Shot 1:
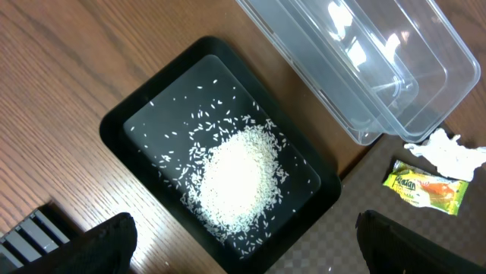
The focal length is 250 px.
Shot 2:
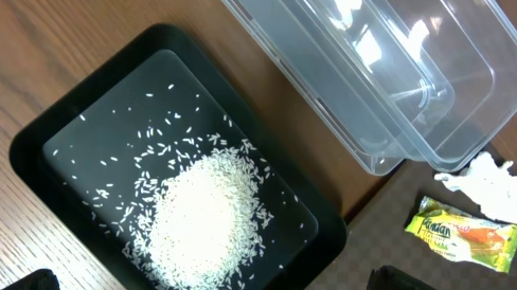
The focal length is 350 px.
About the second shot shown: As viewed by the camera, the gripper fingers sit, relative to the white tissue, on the left.
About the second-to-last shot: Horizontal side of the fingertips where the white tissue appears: right
